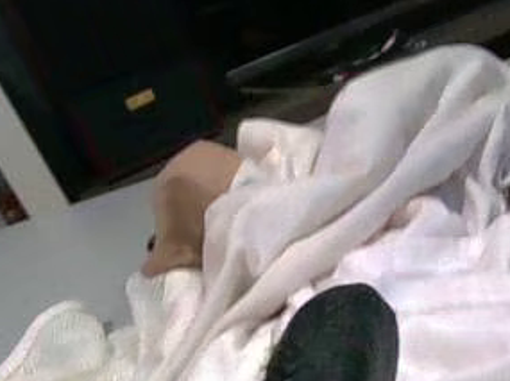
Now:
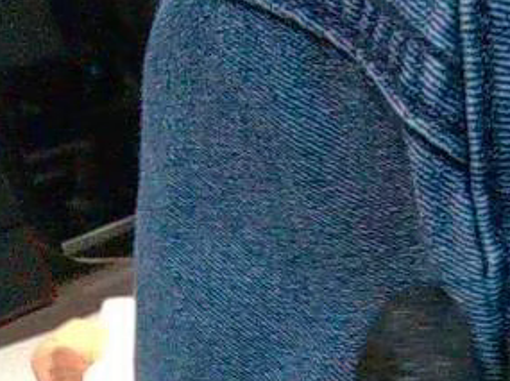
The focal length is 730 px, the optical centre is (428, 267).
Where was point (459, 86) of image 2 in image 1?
out of view
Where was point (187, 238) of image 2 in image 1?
out of view
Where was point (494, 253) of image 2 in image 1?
out of view
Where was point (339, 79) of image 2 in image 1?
out of view
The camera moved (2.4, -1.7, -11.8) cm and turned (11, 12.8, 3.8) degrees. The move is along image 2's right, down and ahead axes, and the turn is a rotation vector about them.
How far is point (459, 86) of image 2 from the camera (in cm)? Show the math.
Same point in image 1: out of view, so can't triangulate
Depth by eye ~ 8.7 cm
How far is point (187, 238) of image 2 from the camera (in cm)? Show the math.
Same point in image 1: out of view, so can't triangulate
Depth by eye ~ 12.5 cm
